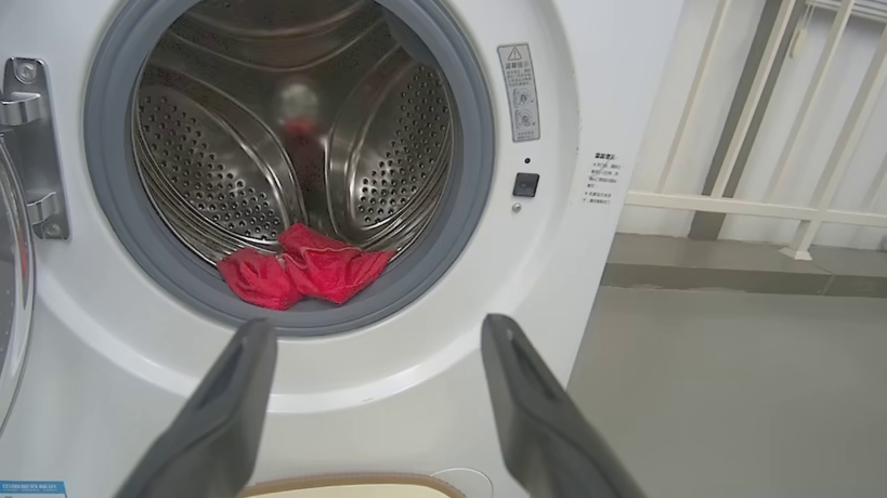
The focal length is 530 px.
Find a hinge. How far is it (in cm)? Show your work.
Pixel: (26, 107)
Edge pixels: (15, 57), (43, 238)
Size in pixels = sqrt((43 - 15)^2 + (238 - 57)^2) = 183 px
Real size ≈ 13.9 cm
Distance = focal length * real size / size in pixels = 530 * 13.9 / 183 = 40.3 cm
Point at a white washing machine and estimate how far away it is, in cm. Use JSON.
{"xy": [338, 48], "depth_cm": 70.5}
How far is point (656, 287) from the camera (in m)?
1.408
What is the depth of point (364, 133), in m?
0.780
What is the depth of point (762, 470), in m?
0.818
